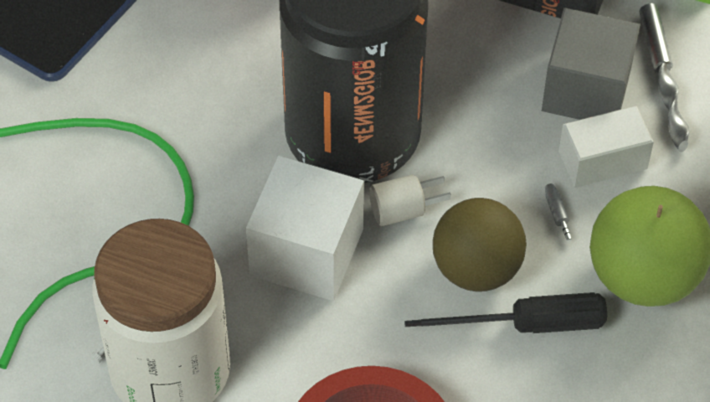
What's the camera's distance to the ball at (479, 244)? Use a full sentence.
The estimated depth of the ball at (479, 244) from the camera is 115.9 centimetres.

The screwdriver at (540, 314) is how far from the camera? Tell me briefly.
The scene depth at the screwdriver at (540, 314) is 117.0 centimetres.

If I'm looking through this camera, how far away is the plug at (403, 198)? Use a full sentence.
The z-distance from the camera to the plug at (403, 198) is 121.0 centimetres.

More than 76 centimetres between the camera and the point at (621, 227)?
yes

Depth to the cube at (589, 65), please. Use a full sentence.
By my estimate, the cube at (589, 65) is 123.5 centimetres from the camera.

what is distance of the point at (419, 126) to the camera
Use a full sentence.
From where the picture was taken, the point at (419, 126) is about 124.1 centimetres away.

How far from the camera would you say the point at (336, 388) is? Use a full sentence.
The point at (336, 388) appears at a camera distance of 113.9 centimetres.

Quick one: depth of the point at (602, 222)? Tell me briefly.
The depth of the point at (602, 222) is 116.9 centimetres.

